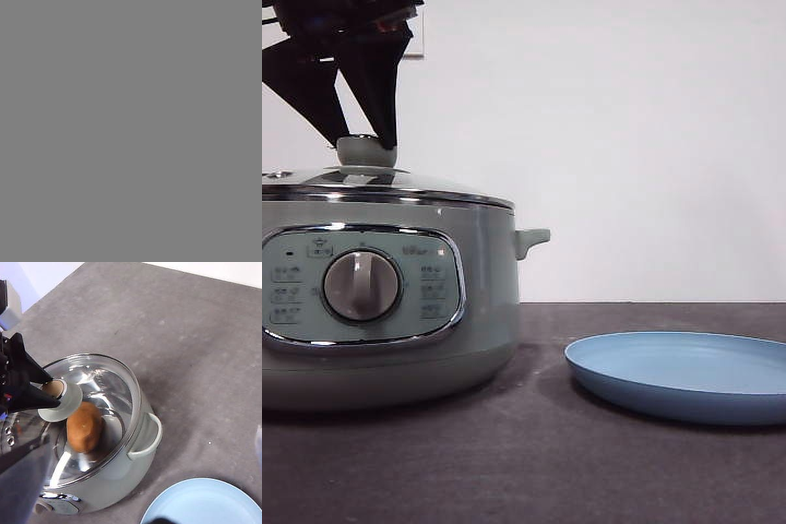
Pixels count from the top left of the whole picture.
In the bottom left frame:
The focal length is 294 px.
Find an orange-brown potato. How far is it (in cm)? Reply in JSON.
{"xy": [84, 427], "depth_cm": 47.9}
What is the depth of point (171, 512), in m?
0.46
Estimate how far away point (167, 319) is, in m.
0.74
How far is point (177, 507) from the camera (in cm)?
46.4
